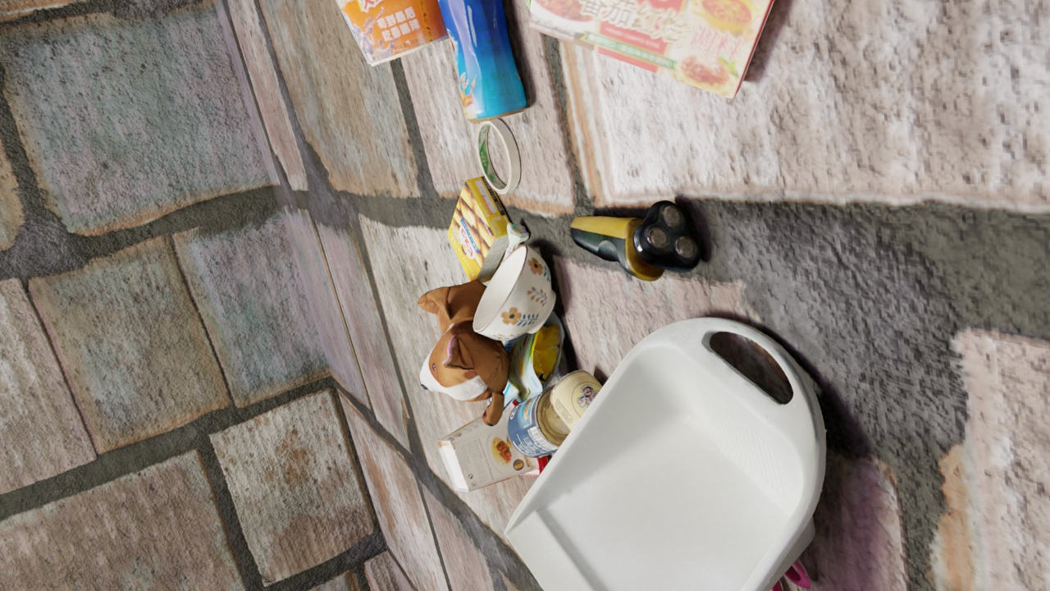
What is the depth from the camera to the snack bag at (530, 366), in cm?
94.2
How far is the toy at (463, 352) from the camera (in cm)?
92.3
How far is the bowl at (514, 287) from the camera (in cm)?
85.6
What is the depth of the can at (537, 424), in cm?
90.6
